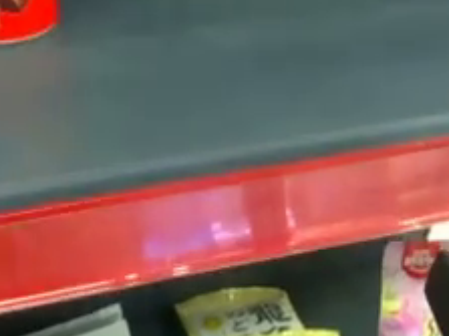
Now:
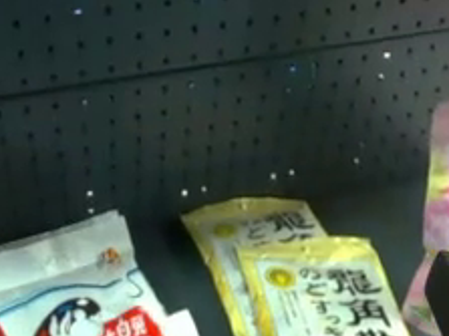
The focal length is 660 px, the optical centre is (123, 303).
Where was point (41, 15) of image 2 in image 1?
hidden
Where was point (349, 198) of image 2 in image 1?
[323, 286]
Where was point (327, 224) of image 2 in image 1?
[303, 315]
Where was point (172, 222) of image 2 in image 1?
[168, 312]
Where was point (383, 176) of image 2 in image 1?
[354, 266]
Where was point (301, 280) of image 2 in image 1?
out of view
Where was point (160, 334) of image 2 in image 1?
out of view
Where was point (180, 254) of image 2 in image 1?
out of view
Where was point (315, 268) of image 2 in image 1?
out of view
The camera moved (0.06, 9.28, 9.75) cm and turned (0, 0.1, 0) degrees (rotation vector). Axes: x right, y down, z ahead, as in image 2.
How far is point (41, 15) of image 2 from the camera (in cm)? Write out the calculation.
In image 1: hidden, so can't triangulate
Depth by eye ≈ 50.3 cm
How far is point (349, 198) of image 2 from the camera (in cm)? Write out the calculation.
In image 1: (323, 286)
Lens distortion: small
With the camera's turn undone = (323, 286) rotated by (0, -0.1, 0) degrees = (322, 286)
Disparity in y = 286 - 198 = 88 px
Pixels from centre = 286 - 303 = -17 px
Depth = (focal length * move down - pixels from centre * move ahead) / disparity = (660 * 9.28 - (-17) * 9.75) / 88 = (6124.8 - (-165.75)) / 88 = 6290.55 / 88 = 71.5 cm
